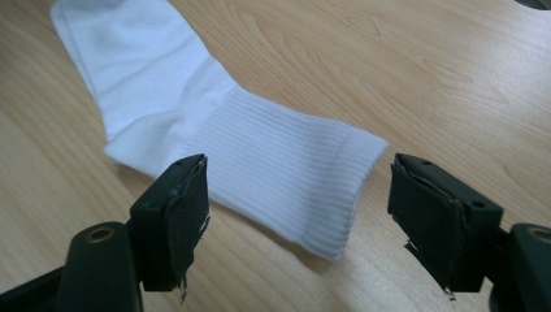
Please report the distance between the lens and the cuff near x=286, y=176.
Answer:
15.6 cm
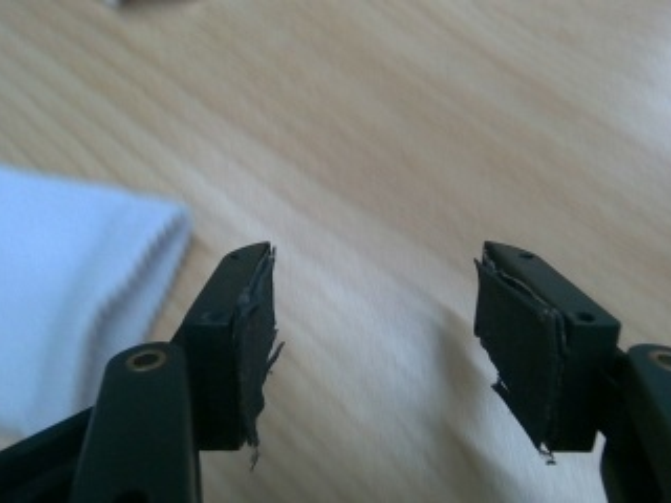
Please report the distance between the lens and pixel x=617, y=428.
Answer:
6.7 cm
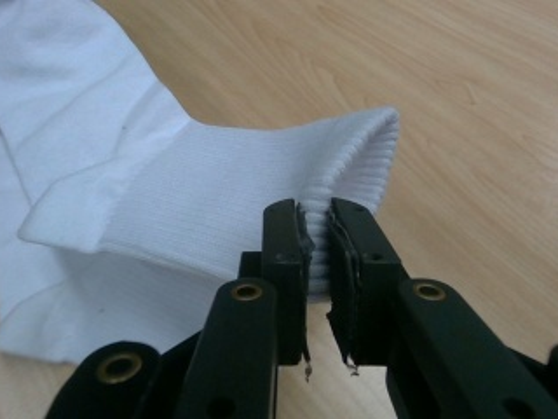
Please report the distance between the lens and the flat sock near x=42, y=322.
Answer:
19.2 cm
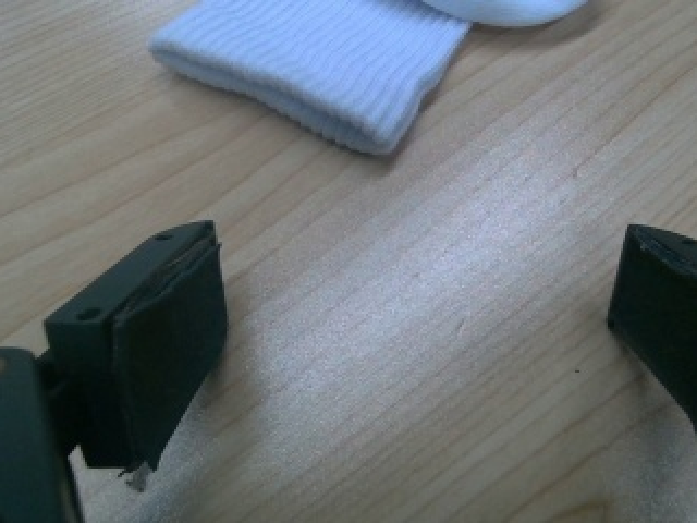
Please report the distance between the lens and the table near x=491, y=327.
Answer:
9.9 cm
